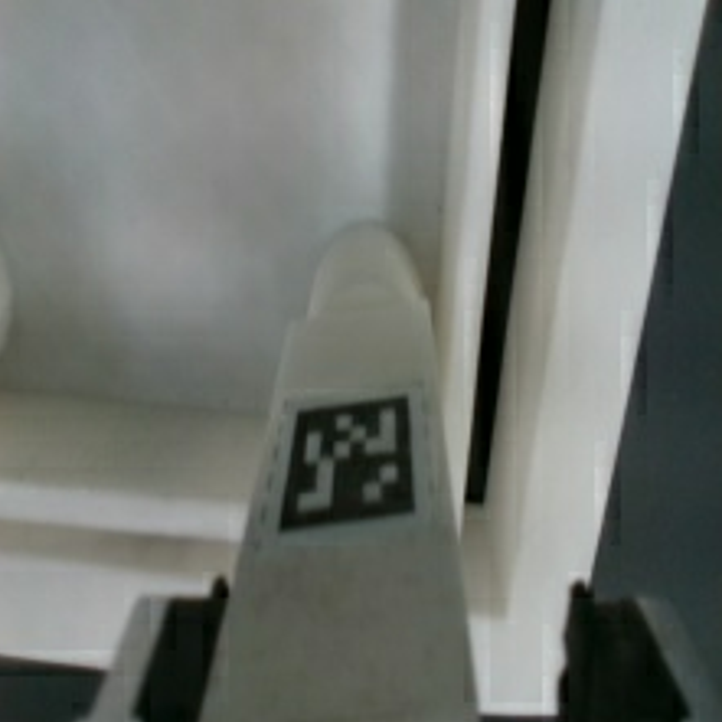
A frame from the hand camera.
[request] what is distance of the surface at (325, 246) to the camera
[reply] Approximately 14.0 centimetres.
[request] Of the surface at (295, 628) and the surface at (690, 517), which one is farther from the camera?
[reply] I'd go with the surface at (690, 517).
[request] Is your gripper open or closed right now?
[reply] The gripper looks open, with its two jaws spread apart at the bottom of the view.
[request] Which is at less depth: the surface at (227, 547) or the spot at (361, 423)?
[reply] The spot at (361, 423), by the look of it.
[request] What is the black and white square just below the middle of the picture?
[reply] A fiducial marker tag.
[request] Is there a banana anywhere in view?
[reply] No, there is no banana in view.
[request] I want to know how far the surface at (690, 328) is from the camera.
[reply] That's 15.0 centimetres.
